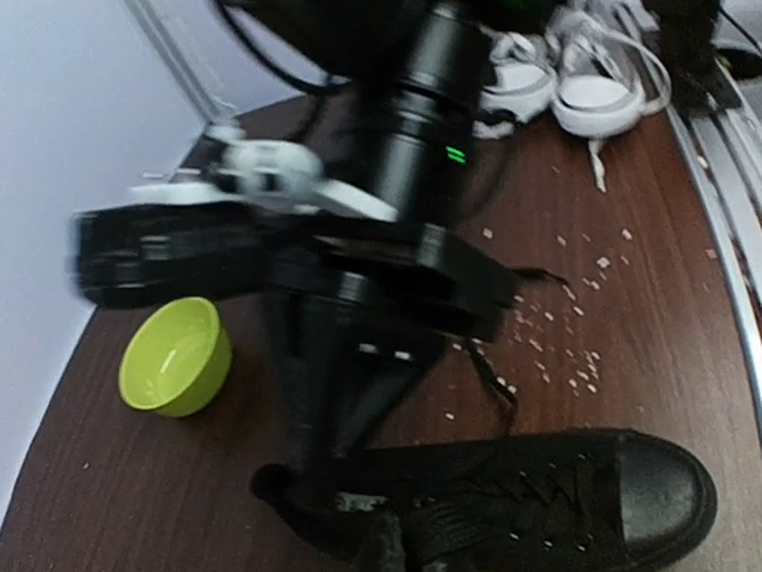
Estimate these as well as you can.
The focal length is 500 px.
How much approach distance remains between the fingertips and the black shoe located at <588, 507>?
The black shoe located at <588, 507>: 86 mm.

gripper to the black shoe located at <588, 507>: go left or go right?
Right!

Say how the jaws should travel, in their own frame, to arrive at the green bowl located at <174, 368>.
Go 221 mm left, 170 mm down and 288 mm forward.

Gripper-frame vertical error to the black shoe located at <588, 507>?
The up/down offset of the black shoe located at <588, 507> from the tool axis, in the end effector's frame, is 104 mm down.

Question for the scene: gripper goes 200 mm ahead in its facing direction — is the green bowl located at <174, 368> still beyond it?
yes

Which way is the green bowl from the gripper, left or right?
Left.

